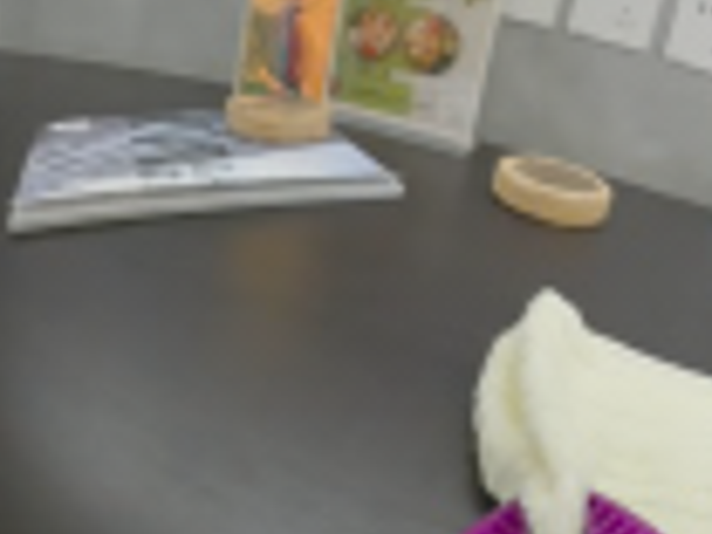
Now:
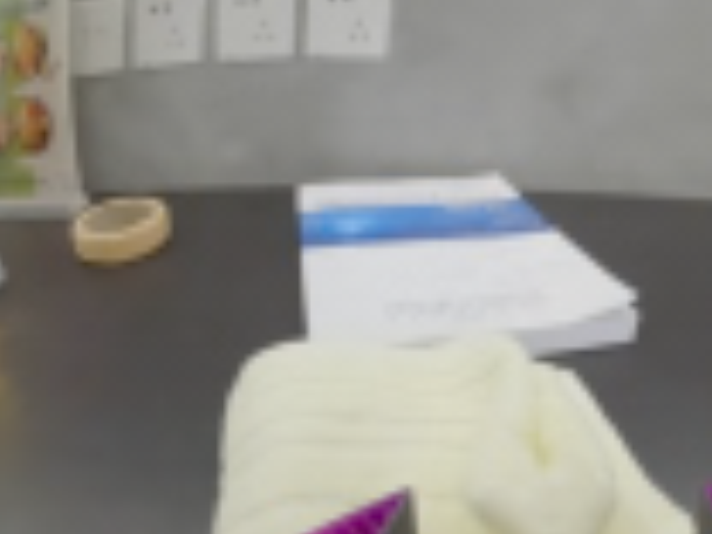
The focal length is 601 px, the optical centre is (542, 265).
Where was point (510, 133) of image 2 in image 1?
out of view
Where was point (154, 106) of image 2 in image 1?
[578, 76]
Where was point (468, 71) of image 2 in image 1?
out of view
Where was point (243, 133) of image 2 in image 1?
[666, 136]
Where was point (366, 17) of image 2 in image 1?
out of view
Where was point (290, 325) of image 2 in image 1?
out of view
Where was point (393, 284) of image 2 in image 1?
out of view
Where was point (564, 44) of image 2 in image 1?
out of view
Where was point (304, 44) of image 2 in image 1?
out of view
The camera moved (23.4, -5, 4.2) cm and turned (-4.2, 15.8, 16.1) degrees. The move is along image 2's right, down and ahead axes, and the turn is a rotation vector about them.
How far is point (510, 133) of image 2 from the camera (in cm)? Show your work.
In image 1: out of view, so can't triangulate
Depth by eye ~ 64.6 cm
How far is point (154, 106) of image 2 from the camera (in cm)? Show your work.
In image 1: (578, 76)
Lens distortion: too large to triangulate
Depth by eye ~ 53.6 cm
